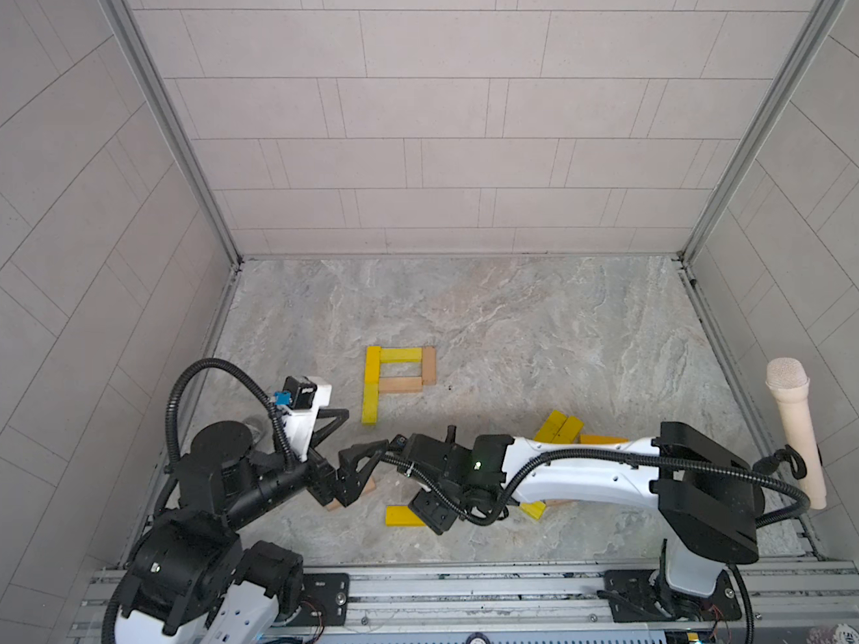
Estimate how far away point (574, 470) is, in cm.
51.2
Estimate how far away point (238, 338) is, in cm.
106.3
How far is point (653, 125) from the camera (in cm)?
99.0
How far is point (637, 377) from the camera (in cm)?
100.8
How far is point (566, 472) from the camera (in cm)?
51.8
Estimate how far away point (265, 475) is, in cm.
52.8
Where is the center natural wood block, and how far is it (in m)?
(430, 351), 1.030 m
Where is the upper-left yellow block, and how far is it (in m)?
(371, 353), 1.025 m
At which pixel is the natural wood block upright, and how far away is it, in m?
(392, 383), 0.986 m
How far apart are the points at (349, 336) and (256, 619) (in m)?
0.57
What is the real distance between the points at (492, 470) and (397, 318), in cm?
56.8
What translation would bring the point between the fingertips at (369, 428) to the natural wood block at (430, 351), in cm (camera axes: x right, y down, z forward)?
7.1, -5.5, 39.5
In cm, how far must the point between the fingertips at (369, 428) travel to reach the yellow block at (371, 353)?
39.8
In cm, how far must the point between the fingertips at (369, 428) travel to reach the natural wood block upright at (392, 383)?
35.2
